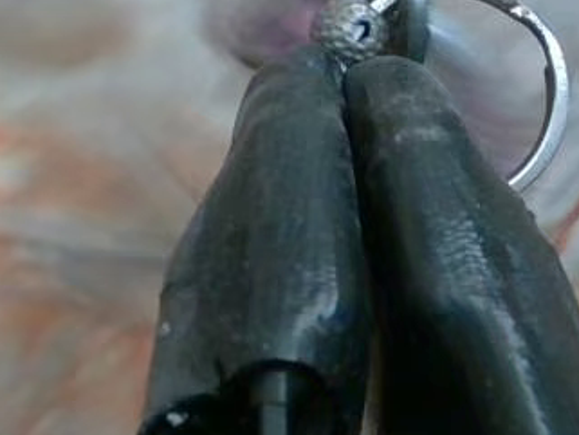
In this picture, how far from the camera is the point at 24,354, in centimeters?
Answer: 30.3 centimeters.
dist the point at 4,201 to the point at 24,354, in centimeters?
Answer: 7.6 centimeters.
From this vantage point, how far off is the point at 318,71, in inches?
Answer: 3.2 inches.
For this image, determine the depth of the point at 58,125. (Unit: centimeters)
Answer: 24.4 centimeters.
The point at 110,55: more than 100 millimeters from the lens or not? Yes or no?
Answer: Yes.
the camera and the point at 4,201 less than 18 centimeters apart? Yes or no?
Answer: No.
